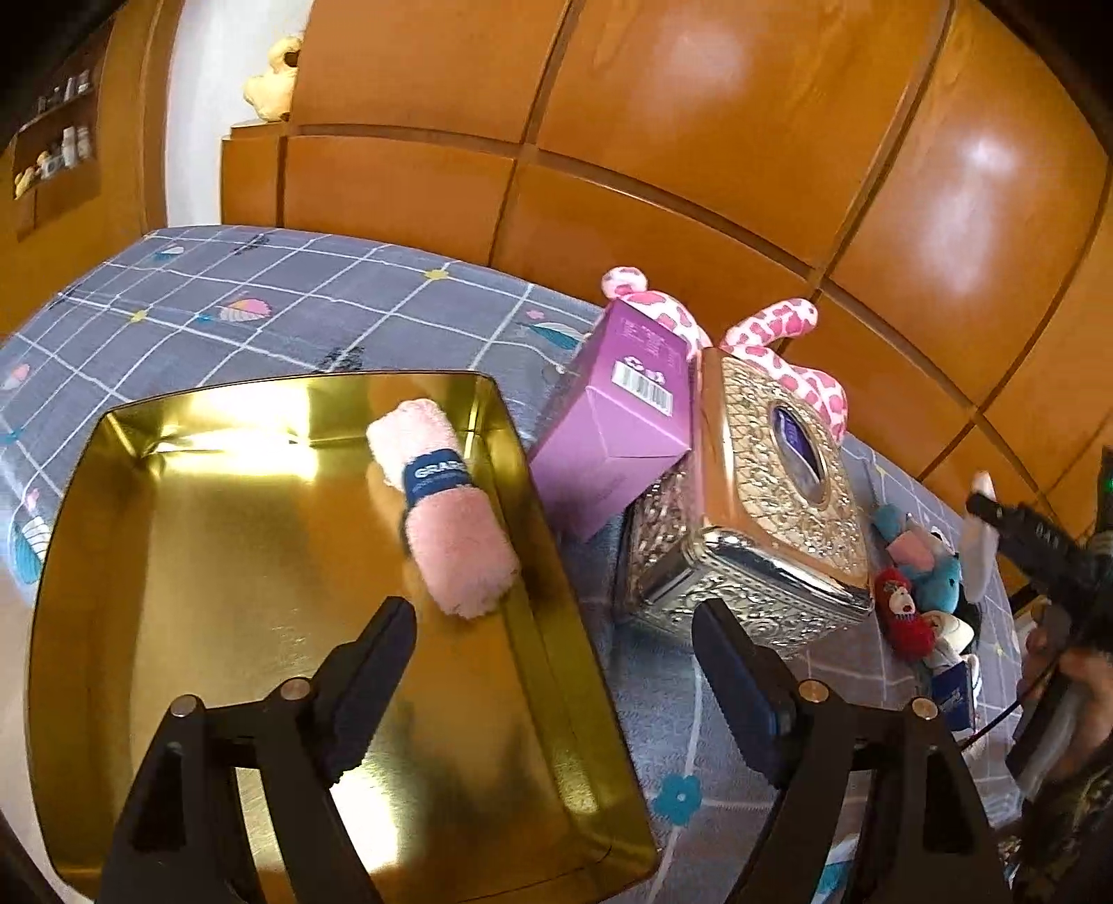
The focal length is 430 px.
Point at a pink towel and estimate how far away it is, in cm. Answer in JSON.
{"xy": [461, 551], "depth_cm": 18.7}
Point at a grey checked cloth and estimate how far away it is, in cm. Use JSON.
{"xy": [396, 318], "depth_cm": 35.4}
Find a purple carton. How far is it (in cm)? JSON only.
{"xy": [616, 422], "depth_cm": 19.4}
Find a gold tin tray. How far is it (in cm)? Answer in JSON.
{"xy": [226, 541], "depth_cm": 18.7}
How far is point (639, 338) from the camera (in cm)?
23.4
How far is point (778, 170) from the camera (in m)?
0.323
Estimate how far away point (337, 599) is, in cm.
19.0
